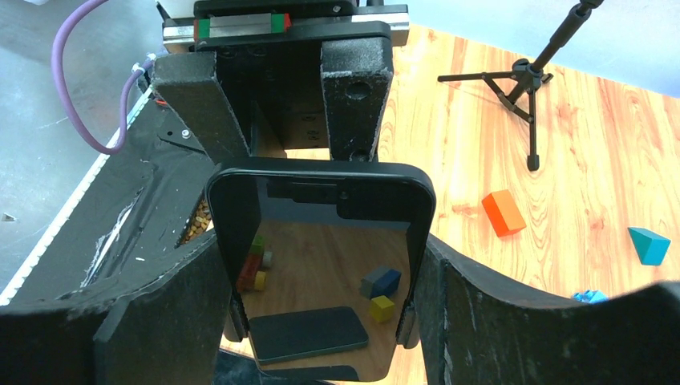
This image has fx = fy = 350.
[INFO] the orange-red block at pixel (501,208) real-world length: 5.2 cm
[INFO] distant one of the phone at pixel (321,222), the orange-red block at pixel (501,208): the orange-red block
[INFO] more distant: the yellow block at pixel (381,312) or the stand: the stand
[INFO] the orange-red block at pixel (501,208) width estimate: 3.3 cm
